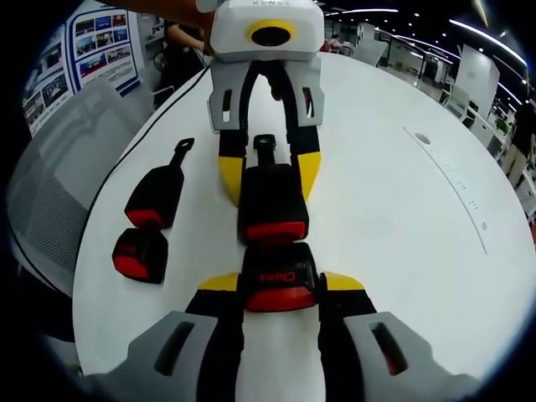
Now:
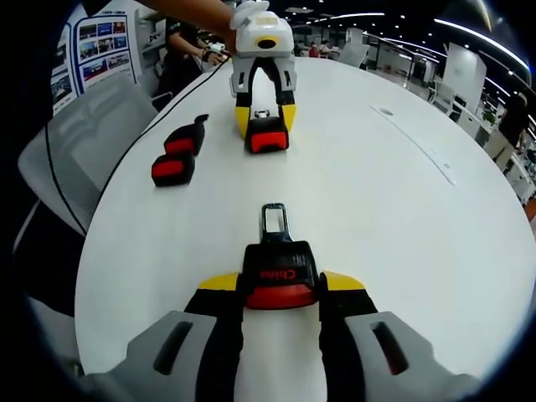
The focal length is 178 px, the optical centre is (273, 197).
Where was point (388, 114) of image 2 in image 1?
[423, 137]
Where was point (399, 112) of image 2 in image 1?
[433, 131]
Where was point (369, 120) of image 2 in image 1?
[407, 151]
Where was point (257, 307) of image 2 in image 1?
on the gripper
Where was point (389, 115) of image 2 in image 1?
[425, 140]
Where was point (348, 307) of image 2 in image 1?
on the gripper
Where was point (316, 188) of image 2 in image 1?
hidden
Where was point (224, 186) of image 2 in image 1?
hidden
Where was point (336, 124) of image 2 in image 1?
[369, 164]
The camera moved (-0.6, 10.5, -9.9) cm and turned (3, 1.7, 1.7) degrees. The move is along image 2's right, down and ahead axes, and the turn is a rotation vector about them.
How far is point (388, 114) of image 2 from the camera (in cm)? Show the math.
Same point in image 1: (423, 137)
Lens distortion: too large to triangulate
Estimated depth ≈ 37.8 cm
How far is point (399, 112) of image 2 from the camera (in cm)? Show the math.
Same point in image 1: (433, 131)
Lens distortion: too large to triangulate
Estimated depth ≈ 40.9 cm
